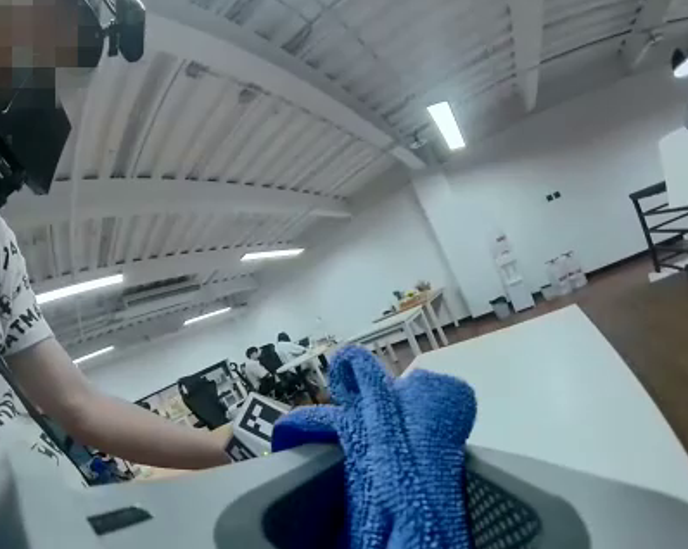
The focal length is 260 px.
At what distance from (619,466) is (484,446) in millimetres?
198

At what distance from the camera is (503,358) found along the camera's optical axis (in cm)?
55.4

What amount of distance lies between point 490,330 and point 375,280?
7.300ft

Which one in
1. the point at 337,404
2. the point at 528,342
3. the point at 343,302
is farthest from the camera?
the point at 343,302

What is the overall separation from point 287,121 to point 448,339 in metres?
3.467

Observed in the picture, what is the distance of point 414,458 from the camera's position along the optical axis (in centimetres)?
6.0

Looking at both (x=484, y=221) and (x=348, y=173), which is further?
(x=348, y=173)

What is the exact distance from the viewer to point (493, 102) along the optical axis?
10.031 ft

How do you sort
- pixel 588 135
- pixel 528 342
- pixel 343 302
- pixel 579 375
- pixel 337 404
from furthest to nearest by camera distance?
pixel 343 302 > pixel 588 135 > pixel 528 342 > pixel 579 375 > pixel 337 404

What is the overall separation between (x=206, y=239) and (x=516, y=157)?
478.5 centimetres

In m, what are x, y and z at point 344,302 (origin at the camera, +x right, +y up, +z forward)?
(0.010, -0.547, 5.052)

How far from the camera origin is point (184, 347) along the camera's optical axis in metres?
5.323

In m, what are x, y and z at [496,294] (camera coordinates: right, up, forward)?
(2.265, -0.257, 3.436)

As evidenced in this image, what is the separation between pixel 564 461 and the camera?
185 millimetres

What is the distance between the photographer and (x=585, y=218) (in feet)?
8.761

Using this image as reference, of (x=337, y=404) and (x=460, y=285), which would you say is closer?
(x=337, y=404)

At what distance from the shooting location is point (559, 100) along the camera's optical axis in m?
2.630

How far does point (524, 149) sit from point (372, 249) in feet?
9.715

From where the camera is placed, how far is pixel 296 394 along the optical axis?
425.5 cm

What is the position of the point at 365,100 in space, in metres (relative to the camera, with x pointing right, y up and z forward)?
(0.161, 1.865, 2.590)

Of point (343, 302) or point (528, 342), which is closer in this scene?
point (528, 342)

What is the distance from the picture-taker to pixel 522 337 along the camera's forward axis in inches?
23.80

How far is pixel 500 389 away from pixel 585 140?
4202mm
